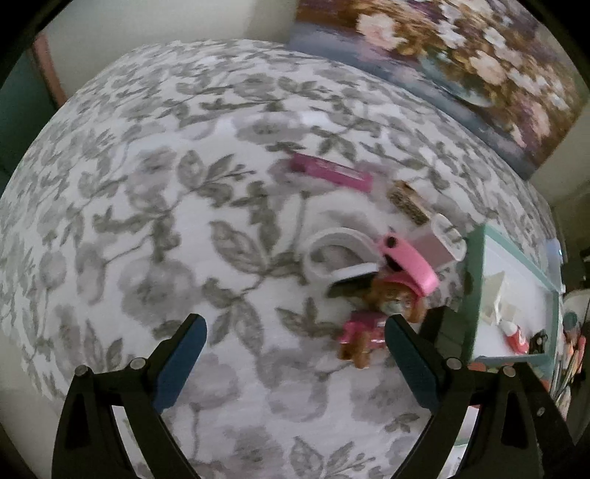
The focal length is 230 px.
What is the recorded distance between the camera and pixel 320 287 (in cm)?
16.3

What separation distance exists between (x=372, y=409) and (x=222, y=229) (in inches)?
7.65

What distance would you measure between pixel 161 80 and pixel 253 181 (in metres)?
0.291

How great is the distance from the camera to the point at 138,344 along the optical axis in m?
0.139

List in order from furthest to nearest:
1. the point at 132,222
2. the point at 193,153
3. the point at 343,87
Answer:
the point at 343,87, the point at 193,153, the point at 132,222

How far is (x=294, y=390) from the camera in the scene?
146mm

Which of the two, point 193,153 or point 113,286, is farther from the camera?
point 193,153

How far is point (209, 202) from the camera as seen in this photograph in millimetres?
183

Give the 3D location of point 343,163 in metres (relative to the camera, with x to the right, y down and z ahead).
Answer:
(0.050, -0.092, 0.214)

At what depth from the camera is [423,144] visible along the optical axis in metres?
0.245

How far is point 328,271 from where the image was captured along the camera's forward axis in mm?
177

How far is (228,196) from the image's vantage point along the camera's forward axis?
0.613 ft

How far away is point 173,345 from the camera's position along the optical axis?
0.079 metres

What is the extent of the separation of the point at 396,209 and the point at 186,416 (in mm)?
263

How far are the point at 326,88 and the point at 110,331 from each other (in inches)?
15.07

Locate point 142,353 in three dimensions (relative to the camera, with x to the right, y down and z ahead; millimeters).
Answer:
(-121, 80, 138)

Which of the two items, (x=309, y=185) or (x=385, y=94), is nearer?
(x=309, y=185)

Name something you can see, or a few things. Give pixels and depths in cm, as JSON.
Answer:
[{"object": "floral cloth", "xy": [148, 221], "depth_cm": 17.1}, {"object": "doll", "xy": [369, 328], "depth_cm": 13.8}]
